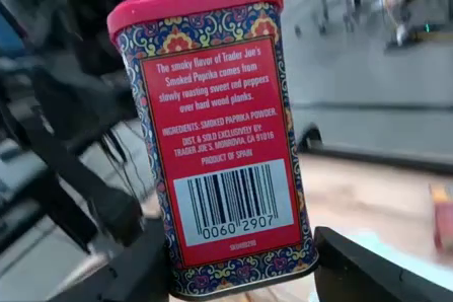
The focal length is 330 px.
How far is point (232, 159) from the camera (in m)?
0.085
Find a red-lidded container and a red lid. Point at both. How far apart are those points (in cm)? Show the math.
Red-lidded container: at (200, 46), depth ~ 8.2 cm
Red lid: at (144, 14), depth ~ 8.0 cm
Offset in the image plane ~ 1.5 cm
Depth offset = 8.2 - 8.0 = 0.2 cm
Straight-line distance = sqrt(offset in the image plane**2 + depth offset**2) = sqrt(1.5**2 + 0.2**2) = 1.5 cm
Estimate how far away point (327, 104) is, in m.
2.500
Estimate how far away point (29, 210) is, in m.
1.015
